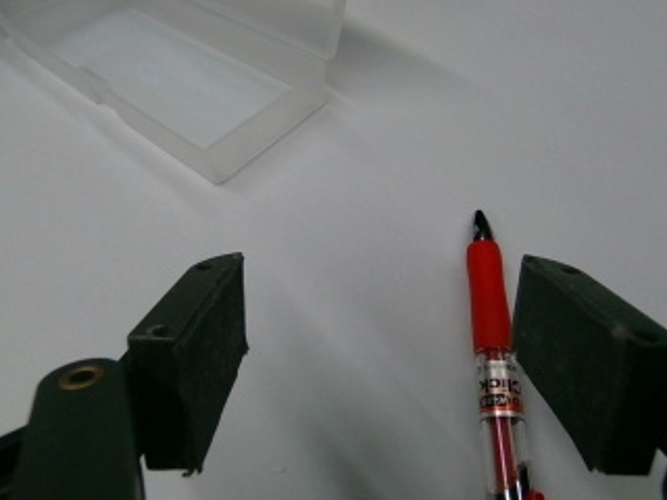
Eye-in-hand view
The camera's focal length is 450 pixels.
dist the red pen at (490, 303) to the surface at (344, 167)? Going straight from the red pen at (490, 303) to the surface at (344, 167) covers 8.3 cm.
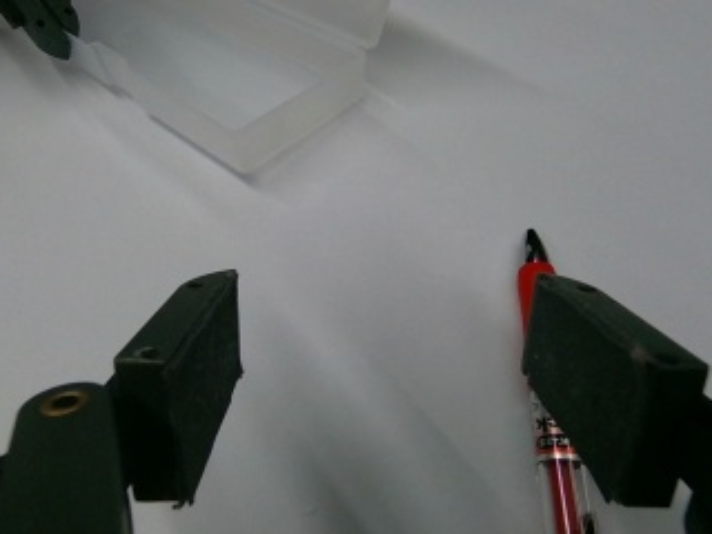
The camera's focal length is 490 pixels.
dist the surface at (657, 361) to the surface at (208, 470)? Going straight from the surface at (657, 361) to the surface at (208, 470) covers 10.4 cm.
